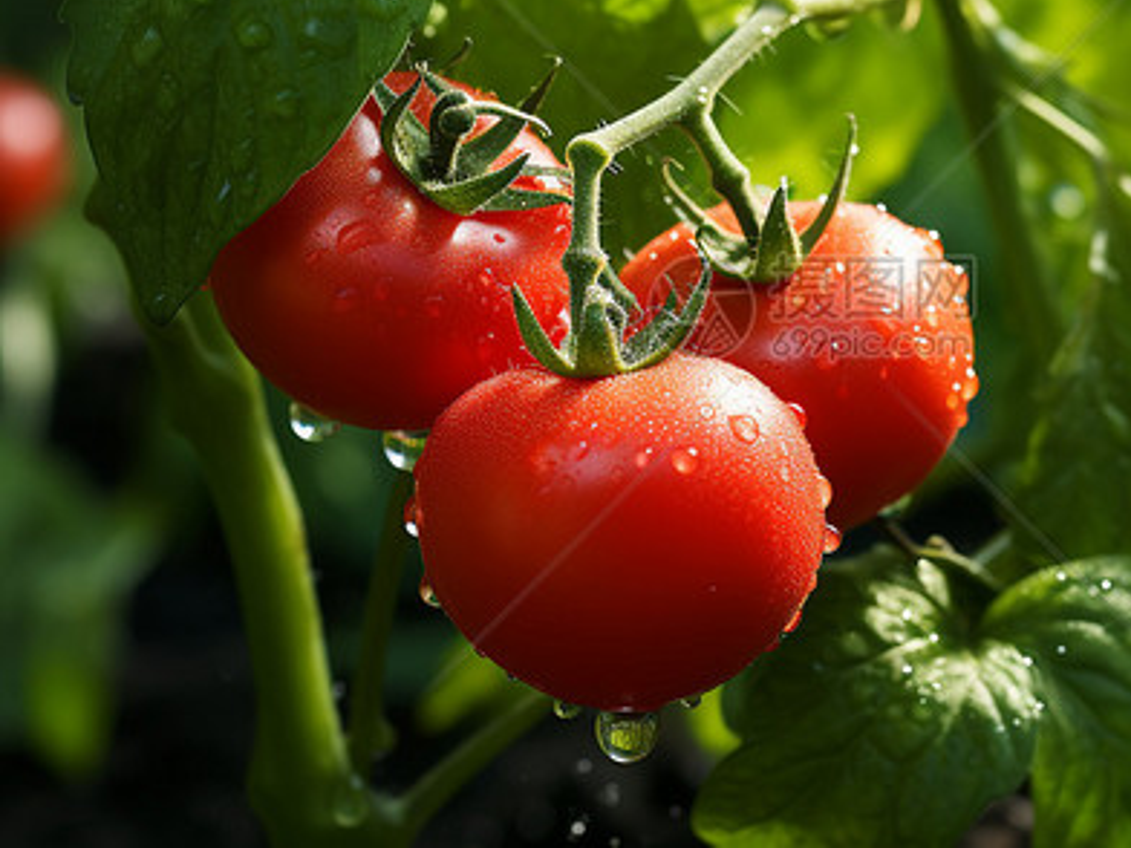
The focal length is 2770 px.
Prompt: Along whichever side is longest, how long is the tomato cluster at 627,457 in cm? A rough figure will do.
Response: approximately 11 cm

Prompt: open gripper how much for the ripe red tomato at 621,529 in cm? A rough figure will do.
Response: approximately 6 cm

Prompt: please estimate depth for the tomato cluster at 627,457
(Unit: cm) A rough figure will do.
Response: approximately 42 cm

